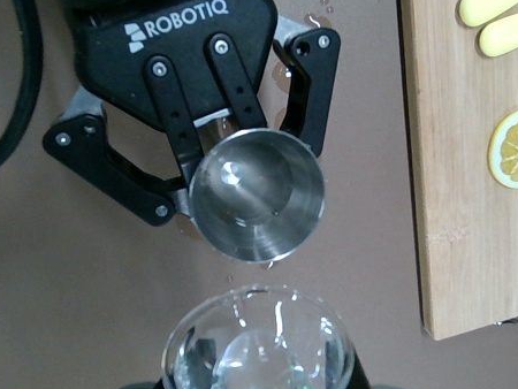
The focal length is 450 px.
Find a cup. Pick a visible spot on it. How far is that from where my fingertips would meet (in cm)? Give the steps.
Where the fingertips would meet: pixel (274, 363), depth ≈ 16.4 cm
Cup: pixel (258, 360), depth ≈ 14.3 cm
Ahead = object depth - fingertip depth = 14.3 - 16.4 = -2.1 cm
Right of the fingertips ≈ -0.4 cm
Down from the fingertips ≈ -0.8 cm
Total distance = sqrt(ahead^2 + right^2 + down^2) = sqrt((-2.1)^2 + (-0.4)^2 + (-0.8)^2) = 2.3 cm
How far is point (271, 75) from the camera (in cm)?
28.6
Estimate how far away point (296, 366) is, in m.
0.14
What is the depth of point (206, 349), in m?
0.14
